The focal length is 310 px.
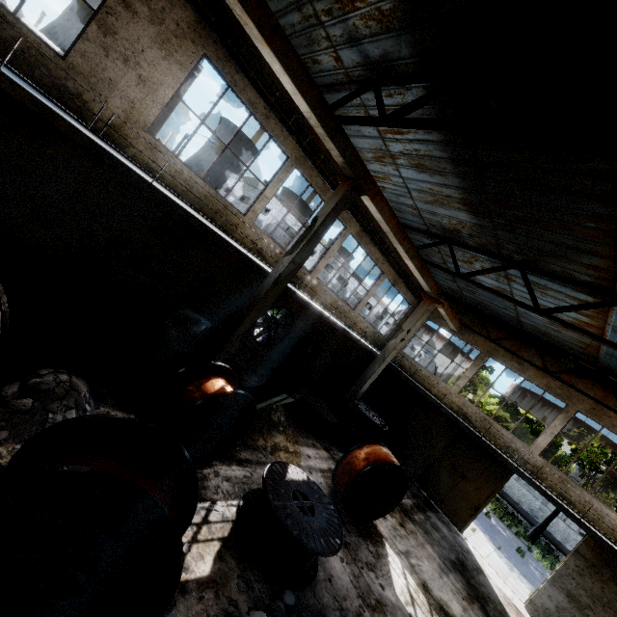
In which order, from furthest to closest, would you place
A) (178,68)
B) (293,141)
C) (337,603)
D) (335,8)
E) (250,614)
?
1. (293,141)
2. (178,68)
3. (335,8)
4. (337,603)
5. (250,614)

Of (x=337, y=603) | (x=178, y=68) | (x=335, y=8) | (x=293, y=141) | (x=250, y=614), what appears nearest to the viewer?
(x=250, y=614)

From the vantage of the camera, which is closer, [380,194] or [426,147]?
[426,147]

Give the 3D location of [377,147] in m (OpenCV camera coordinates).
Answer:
(2.32, -5.40, 10.38)

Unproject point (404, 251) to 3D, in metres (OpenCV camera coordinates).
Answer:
(3.67, -2.19, 11.79)

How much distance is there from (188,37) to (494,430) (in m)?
18.9

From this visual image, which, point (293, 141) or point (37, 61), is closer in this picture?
point (37, 61)

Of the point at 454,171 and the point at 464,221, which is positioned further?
the point at 464,221

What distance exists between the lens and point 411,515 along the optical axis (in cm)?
1205

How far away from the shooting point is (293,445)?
10273 millimetres

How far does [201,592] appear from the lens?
176 inches

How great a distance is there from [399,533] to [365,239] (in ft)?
38.1

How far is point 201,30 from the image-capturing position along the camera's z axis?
8055mm

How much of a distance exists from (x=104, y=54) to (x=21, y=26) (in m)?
1.46

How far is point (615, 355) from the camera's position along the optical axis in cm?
1174

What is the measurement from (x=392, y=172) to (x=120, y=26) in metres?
8.53

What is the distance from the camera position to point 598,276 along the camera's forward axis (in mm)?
8578

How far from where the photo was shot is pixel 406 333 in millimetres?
14789

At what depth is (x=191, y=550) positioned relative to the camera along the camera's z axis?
16.1ft

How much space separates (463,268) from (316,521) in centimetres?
1228

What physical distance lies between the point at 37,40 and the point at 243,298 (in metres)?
8.63

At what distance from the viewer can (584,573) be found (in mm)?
11430

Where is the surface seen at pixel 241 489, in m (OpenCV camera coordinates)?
(-1.49, 4.02, 6.86)
